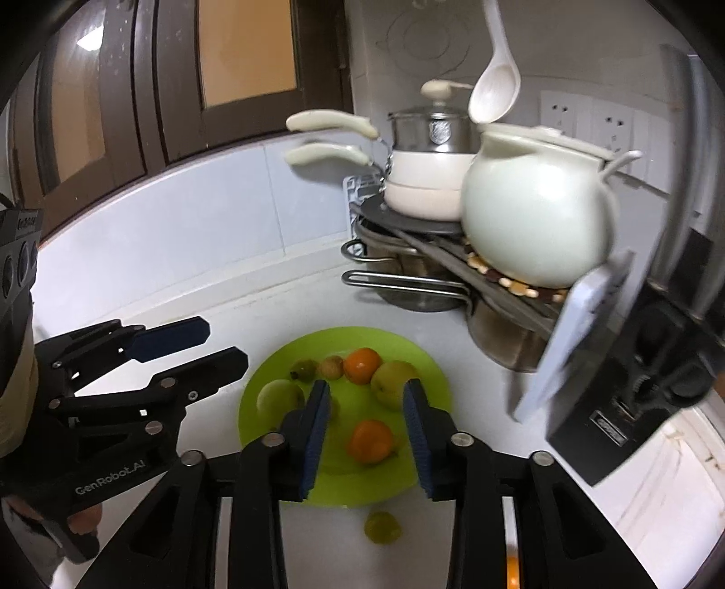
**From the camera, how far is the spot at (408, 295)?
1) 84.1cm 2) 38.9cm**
2) 38.9cm

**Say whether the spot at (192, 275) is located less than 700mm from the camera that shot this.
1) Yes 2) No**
1) Yes

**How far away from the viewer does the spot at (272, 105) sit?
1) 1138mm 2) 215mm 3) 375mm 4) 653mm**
3) 375mm

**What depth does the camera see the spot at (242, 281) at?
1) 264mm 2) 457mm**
2) 457mm

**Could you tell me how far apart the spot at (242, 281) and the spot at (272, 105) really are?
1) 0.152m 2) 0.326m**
2) 0.326m

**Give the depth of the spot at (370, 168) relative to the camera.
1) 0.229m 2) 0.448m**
2) 0.448m

